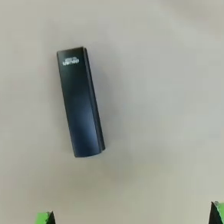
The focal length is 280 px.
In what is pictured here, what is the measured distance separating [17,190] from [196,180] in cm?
23.0

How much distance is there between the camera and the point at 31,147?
325 millimetres

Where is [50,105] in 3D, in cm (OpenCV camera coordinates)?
(-7.1, -0.8, 32.0)

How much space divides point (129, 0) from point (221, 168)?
0.238 metres

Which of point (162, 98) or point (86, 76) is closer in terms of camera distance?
point (86, 76)

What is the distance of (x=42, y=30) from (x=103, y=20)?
7.2cm

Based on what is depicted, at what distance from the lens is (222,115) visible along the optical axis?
328mm

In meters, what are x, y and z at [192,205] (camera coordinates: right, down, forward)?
(0.107, 0.123, 0.342)

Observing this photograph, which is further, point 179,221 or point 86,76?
point 179,221

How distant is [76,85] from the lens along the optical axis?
27.5 cm

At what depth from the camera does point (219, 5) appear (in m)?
0.311

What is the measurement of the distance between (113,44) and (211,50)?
0.118 m

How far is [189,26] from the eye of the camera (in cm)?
31.4

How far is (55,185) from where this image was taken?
1.091ft

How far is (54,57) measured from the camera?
31.2 cm

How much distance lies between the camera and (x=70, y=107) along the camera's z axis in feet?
0.897

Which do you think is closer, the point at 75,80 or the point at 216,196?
the point at 75,80
